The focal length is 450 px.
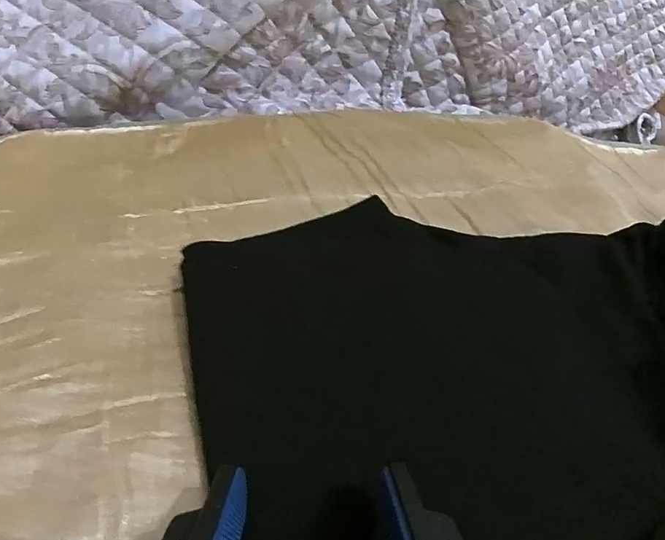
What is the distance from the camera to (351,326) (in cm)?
18.9

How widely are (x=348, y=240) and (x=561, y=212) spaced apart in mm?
211

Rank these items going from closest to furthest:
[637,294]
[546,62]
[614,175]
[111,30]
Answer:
[637,294]
[111,30]
[614,175]
[546,62]

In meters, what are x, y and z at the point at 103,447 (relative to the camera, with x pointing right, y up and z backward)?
(-0.079, -0.058, -0.131)

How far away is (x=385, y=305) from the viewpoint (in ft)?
0.67

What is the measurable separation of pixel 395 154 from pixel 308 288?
0.678 feet

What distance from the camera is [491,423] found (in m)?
0.16

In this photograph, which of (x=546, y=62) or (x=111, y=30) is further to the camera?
(x=546, y=62)

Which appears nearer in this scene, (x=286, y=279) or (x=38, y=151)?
(x=286, y=279)

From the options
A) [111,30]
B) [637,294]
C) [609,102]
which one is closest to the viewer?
[637,294]

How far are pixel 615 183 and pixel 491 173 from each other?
18.7 cm

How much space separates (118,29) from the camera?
360 millimetres

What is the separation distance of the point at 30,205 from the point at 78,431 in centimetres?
19.3

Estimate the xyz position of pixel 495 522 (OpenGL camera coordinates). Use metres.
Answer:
(0.057, -0.083, -0.127)

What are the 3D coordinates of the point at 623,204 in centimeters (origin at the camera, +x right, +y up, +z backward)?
(29.8, 8.2, -39.0)

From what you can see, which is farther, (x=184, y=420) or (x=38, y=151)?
(x=38, y=151)

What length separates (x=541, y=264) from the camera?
0.25 meters

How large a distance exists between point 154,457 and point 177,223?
151mm

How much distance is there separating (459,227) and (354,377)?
16.4cm

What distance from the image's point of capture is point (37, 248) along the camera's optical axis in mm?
215

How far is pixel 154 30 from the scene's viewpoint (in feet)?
1.22

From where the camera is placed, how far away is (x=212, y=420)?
0.14m

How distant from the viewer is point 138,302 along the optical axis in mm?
192
